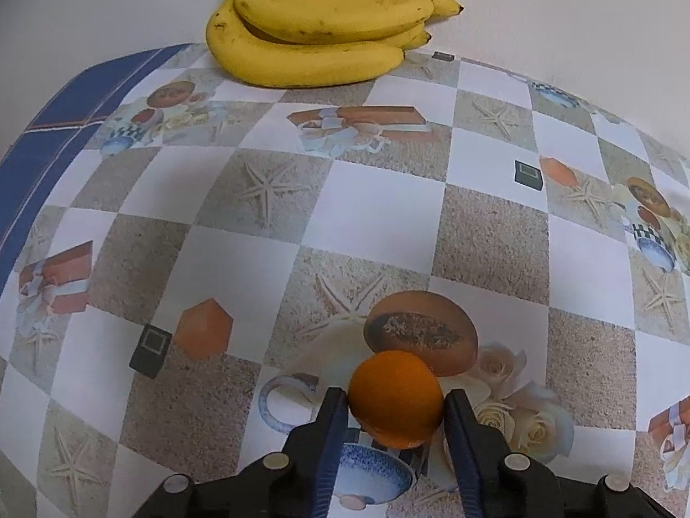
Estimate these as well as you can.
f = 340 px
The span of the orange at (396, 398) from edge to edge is 3.1cm.
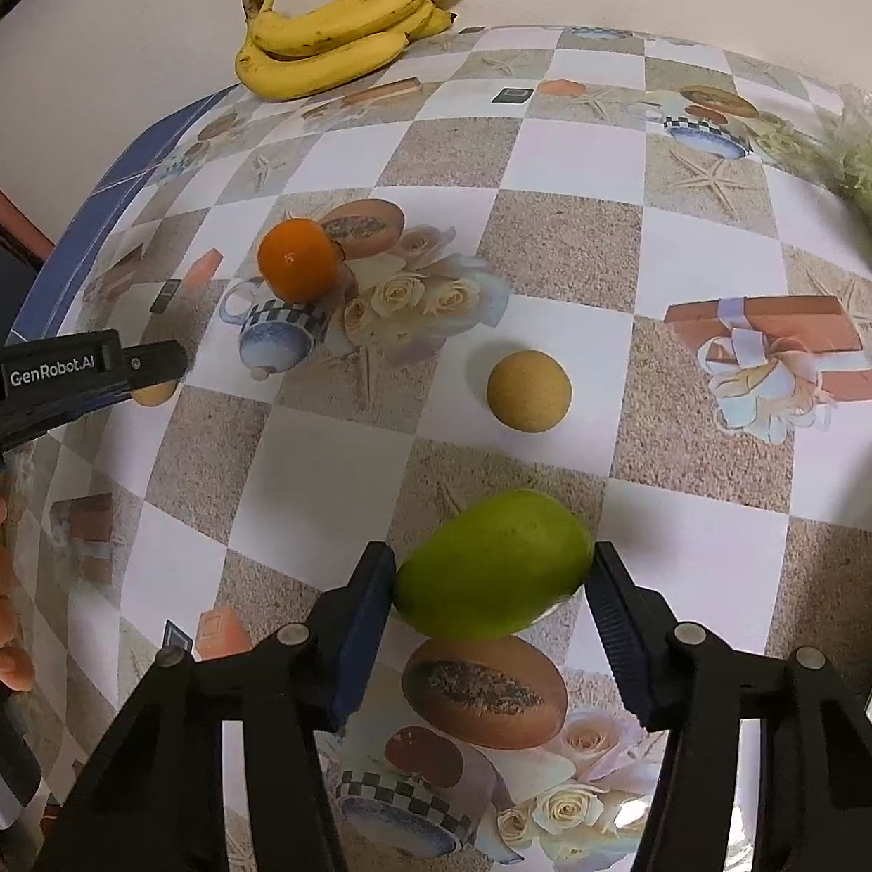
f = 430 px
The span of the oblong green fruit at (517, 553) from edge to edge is 3.3cm.
